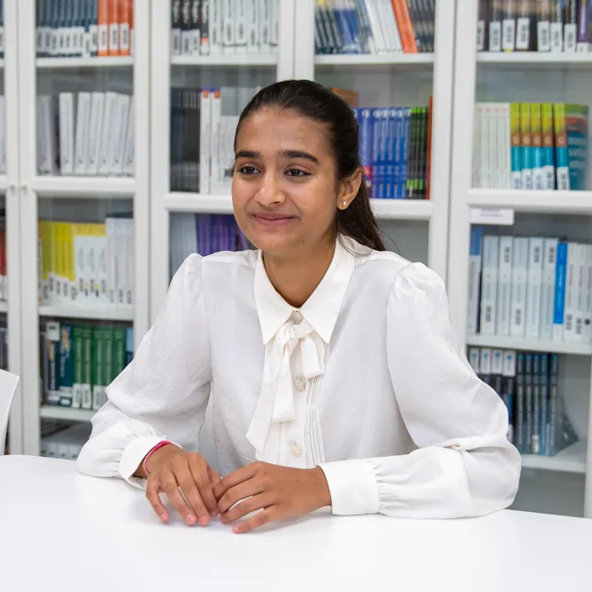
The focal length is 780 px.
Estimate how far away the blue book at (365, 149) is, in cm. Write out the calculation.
Opposite edges: (363, 108), (370, 192)
Real size ≈ 25.5 cm
Size in pixels = √((370 − 363)² + (192 − 108)²) = 84 px
Distance = focal length × real size ÷ size in pixels = 780 × 25.5 ÷ 84 = 236.8 cm
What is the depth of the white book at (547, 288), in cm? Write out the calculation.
Opposite edges: (550, 238), (545, 338)
Real size ≈ 29.8 cm
Size in pixels = √((550 − 545)² + (338 − 238)²) = 100 px
Distance = focal length × real size ÷ size in pixels = 780 × 29.8 ÷ 100 = 232.4 cm
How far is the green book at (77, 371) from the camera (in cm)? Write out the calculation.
Opposite edges: (78, 325), (77, 408)
Real size ≈ 29.2 cm
Size in pixels = √((78 − 77)² + (408 − 325)²) = 83 px
Distance = focal length × real size ÷ size in pixels = 780 × 29.2 ÷ 83 = 274.4 cm
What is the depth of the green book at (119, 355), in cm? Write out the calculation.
Opposite edges: (118, 326), (118, 374)
Real size ≈ 16.5 cm
Size in pixels = 374 − 326 = 48 px
Distance = focal length × real size ÷ size in pixels = 780 × 16.5 ÷ 48 = 268.1 cm
